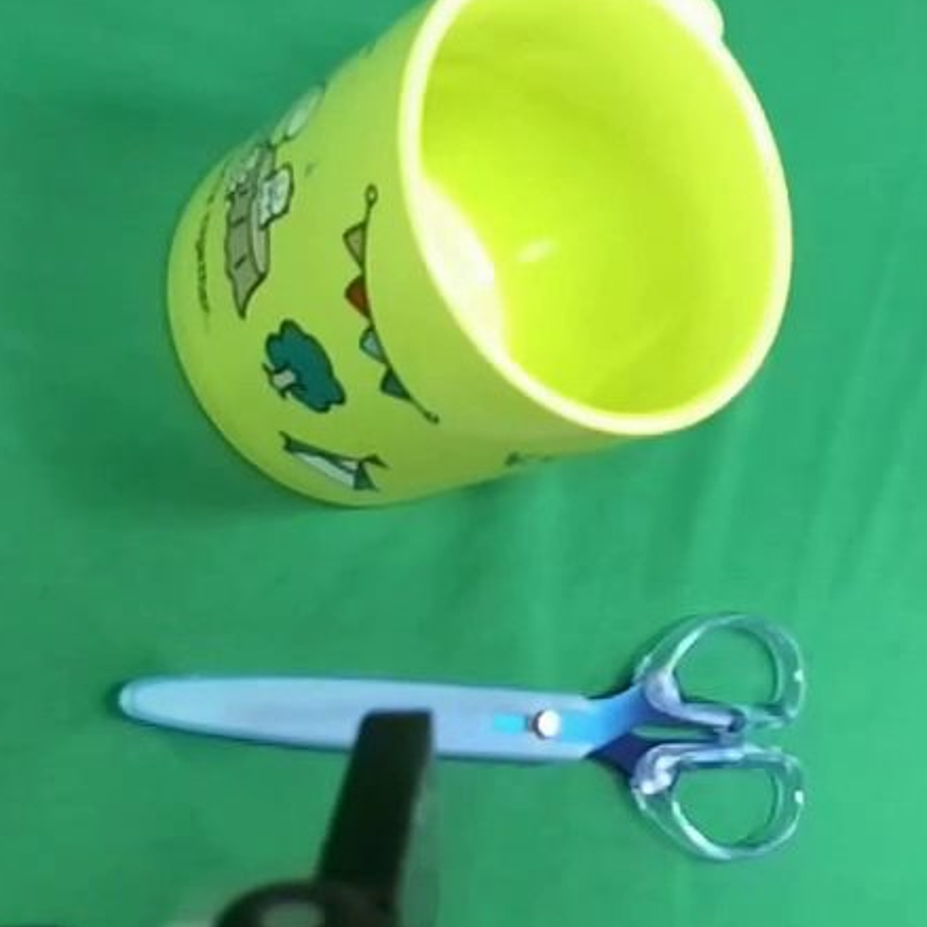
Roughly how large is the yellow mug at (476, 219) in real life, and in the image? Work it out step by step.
Real span: about 12.2 cm
Edges: (169, 301), (773, 141)
Apparent span = sqrt((773 - 169)^2 + (301 - 141)^2) = 625 px
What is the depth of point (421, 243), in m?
0.239
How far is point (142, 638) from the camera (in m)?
0.303
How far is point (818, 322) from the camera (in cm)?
43.7
